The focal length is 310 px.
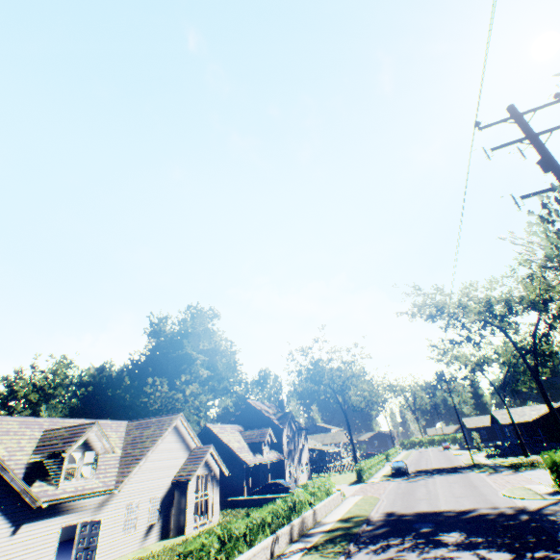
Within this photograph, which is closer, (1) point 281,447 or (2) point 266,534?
(2) point 266,534

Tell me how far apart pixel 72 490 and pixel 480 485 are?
3078 cm

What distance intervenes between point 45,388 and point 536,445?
290 ft

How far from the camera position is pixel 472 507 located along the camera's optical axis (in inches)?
776

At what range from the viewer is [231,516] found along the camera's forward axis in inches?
1038

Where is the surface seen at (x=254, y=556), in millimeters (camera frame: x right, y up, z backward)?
(-1067, -11981, -13670)

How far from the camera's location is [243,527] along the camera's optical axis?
14.6m

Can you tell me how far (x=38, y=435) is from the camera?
1960cm

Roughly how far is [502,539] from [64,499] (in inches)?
829

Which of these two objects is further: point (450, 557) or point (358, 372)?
point (358, 372)

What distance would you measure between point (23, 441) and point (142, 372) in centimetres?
4782

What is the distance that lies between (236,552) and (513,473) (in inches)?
1236

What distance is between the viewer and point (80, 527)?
17048 mm

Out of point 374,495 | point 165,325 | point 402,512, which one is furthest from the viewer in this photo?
point 165,325

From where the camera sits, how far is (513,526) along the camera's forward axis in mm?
15167

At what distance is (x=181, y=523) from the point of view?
22.3 metres

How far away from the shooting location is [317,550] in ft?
49.3

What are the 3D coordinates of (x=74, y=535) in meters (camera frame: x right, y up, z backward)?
(-16.44, -20.54, -25.87)

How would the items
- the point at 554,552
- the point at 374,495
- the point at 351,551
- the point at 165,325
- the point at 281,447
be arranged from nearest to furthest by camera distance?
the point at 554,552
the point at 351,551
the point at 374,495
the point at 281,447
the point at 165,325

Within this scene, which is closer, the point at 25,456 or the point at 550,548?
the point at 550,548

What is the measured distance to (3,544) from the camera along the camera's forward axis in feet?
46.4

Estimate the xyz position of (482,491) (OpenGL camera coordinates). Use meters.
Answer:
(16.11, -16.76, -24.24)

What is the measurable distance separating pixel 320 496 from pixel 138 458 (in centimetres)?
1391
